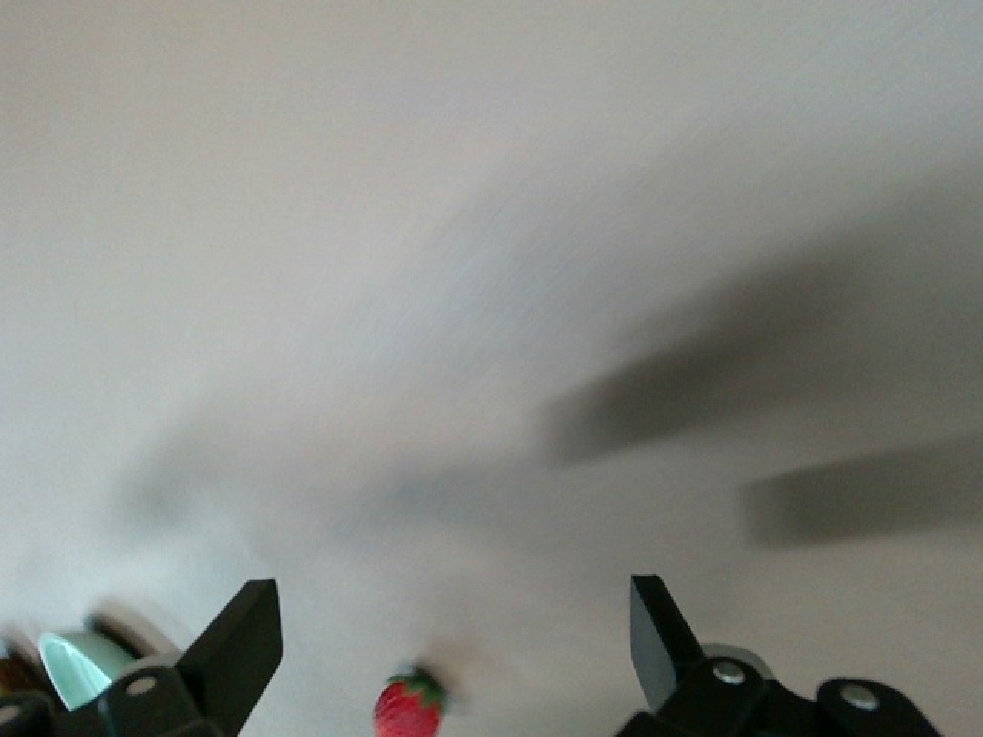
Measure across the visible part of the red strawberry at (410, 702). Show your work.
True size ≈ 3.1 cm
Endpoints: (377, 702), (446, 702)
Size in pixels = 446 - 377 = 69 px
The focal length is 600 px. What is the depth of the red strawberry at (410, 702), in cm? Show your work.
Depth = focal length * true size / size in pixels = 600 * 3.1 / 69 = 27.0 cm
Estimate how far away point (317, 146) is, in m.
0.186
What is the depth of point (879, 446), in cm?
14.0
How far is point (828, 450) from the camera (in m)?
0.146
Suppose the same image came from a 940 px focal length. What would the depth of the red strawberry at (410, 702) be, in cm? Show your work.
Depth = focal length * true size / size in pixels = 940 * 3.1 / 69 = 42.2 cm
